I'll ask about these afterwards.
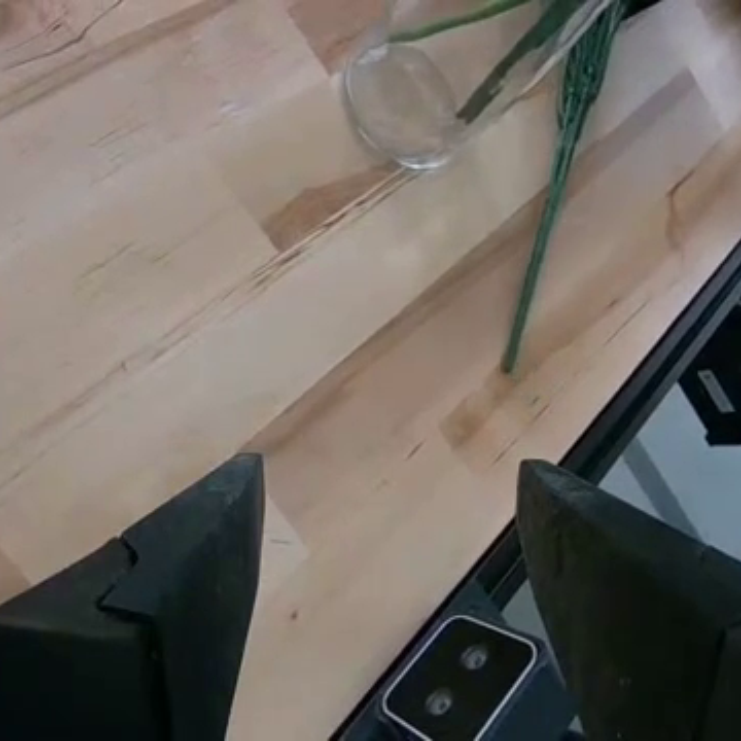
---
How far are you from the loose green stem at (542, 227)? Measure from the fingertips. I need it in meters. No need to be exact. 0.22m
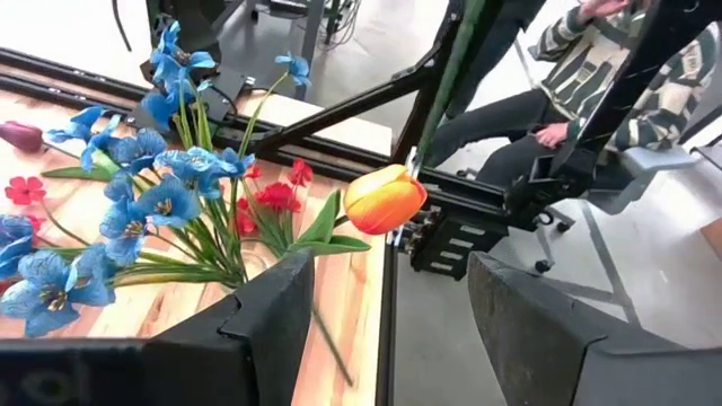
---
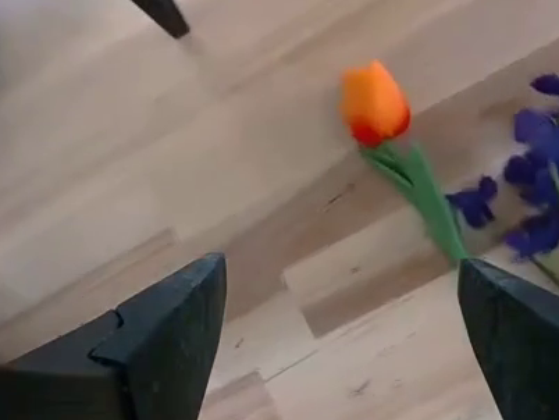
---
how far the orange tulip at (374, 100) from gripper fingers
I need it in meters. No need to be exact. 0.15m
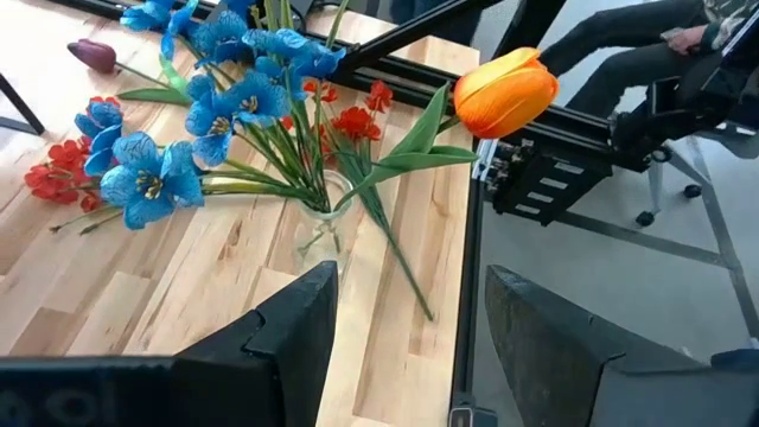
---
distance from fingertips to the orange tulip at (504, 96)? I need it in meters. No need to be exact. 0.10m
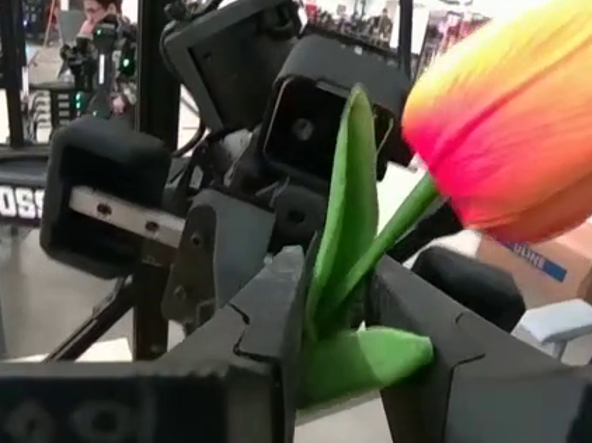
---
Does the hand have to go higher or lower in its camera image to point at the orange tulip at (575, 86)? up
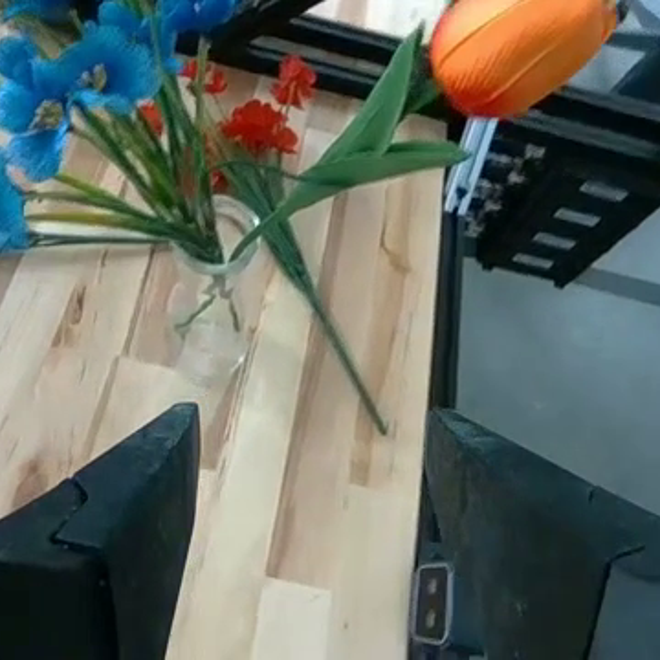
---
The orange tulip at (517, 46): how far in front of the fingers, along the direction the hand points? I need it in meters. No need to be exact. 0.08m
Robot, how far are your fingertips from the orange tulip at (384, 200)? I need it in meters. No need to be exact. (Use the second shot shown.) 0.09m
